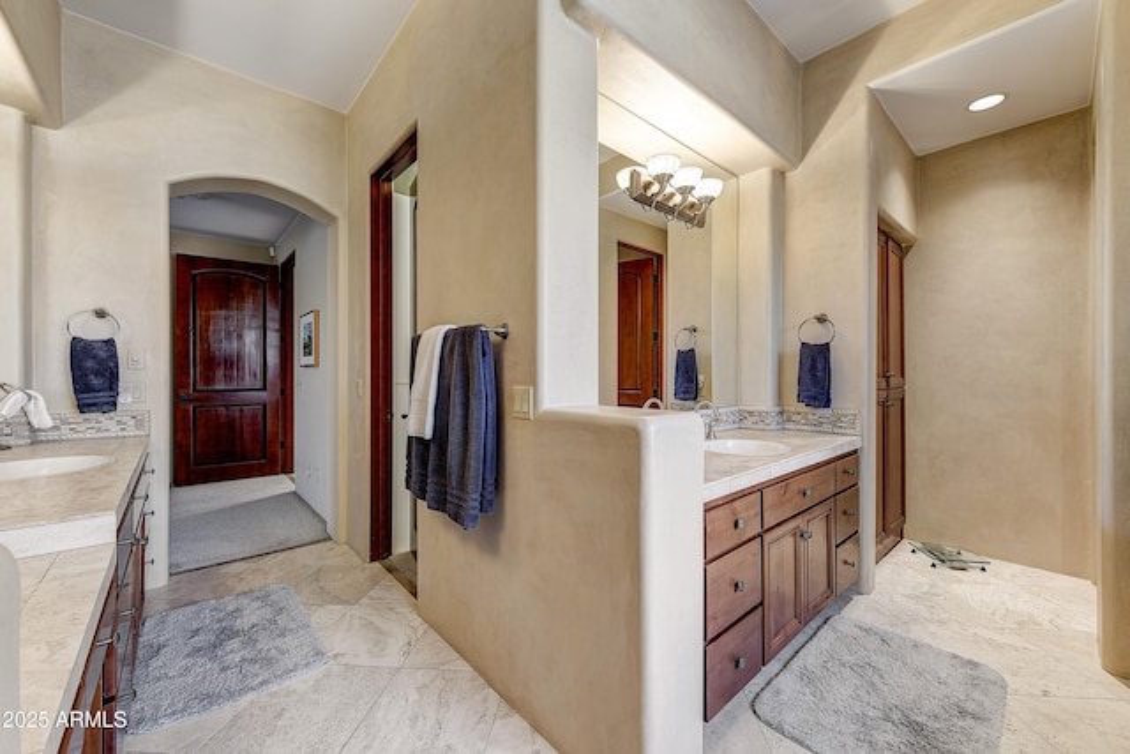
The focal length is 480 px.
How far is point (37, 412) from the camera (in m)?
1.740
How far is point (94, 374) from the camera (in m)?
2.227
